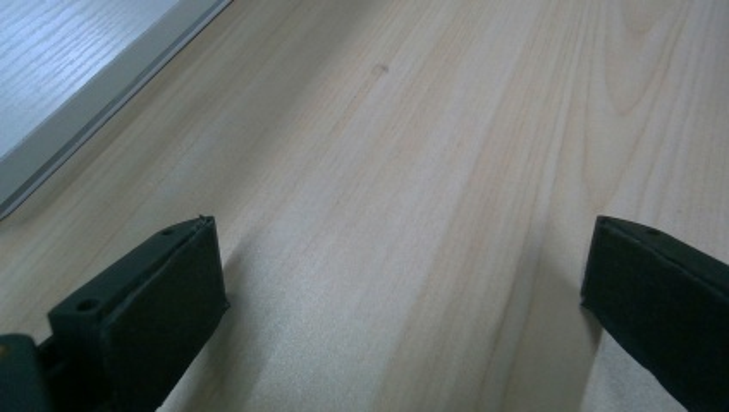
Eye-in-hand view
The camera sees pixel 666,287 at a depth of 2.7 inches.
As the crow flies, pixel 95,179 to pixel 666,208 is 7.0 inches.
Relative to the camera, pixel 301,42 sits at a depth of 5.7 inches.
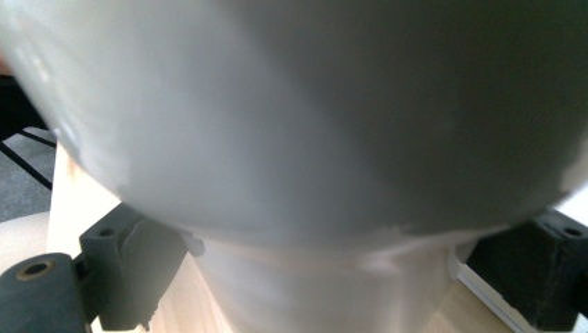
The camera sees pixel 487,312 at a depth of 6.2 inches.
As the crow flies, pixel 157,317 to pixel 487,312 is 7.0 inches.
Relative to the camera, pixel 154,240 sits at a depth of 2.9 inches.
